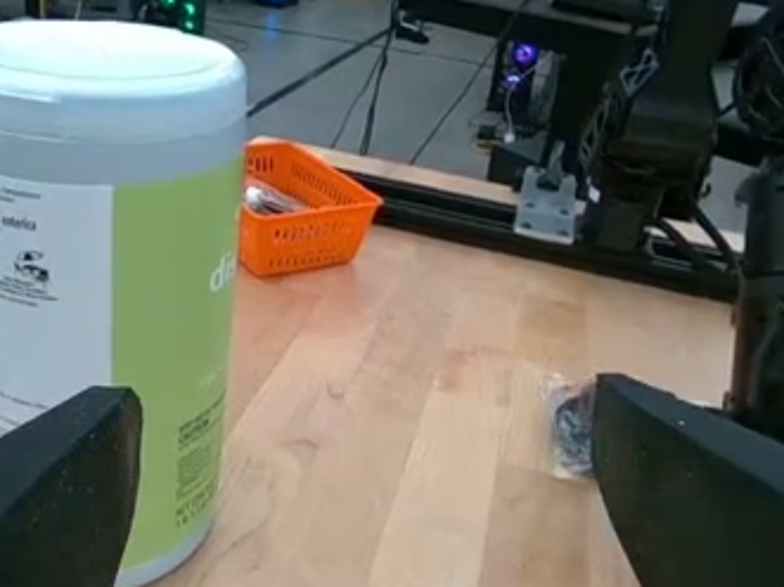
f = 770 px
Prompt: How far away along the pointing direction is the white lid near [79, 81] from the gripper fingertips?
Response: About 13.6 cm.

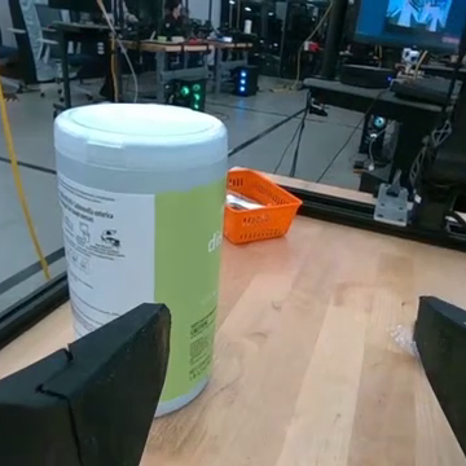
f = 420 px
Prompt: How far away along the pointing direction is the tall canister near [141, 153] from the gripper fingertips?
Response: About 13.0 cm.

